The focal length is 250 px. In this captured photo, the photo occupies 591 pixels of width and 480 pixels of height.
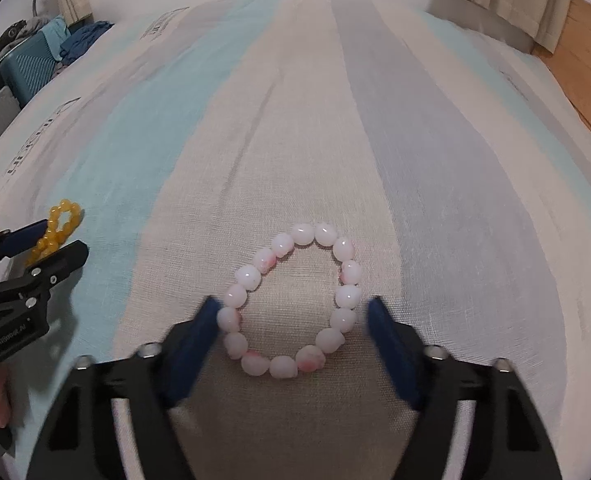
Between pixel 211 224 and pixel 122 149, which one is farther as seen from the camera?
pixel 122 149

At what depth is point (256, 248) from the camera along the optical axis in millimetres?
133

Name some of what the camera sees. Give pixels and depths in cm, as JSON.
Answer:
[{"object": "striped bedspread", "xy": [433, 142], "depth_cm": 19.2}]

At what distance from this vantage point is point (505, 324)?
11.0cm

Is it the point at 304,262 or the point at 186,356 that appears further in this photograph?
the point at 304,262

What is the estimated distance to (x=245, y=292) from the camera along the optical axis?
115 mm

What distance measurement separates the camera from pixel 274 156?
17.2 centimetres

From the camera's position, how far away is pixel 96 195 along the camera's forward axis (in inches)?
6.07

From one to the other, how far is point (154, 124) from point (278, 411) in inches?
10.07

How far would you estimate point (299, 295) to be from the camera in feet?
0.394

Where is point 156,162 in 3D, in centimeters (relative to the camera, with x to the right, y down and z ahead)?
(-10.9, -6.0, 17.1)

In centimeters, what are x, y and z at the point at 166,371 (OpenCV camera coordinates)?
(-4.0, 4.1, 6.4)

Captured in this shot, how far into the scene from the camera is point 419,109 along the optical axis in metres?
0.227

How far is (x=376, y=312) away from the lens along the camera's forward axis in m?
0.097

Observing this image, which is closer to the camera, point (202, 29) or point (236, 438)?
point (236, 438)

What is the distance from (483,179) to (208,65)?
14.47 inches

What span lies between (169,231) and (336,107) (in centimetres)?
18.3

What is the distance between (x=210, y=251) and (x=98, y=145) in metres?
0.201
